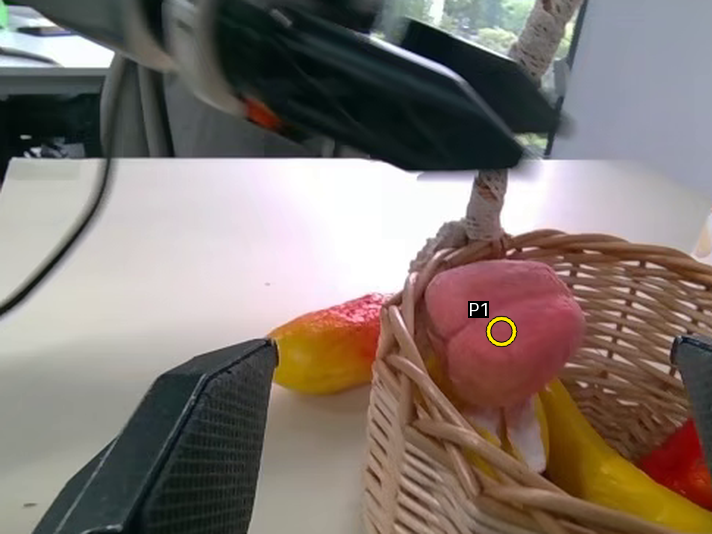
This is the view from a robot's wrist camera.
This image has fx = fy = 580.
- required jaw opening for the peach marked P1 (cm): 6.5
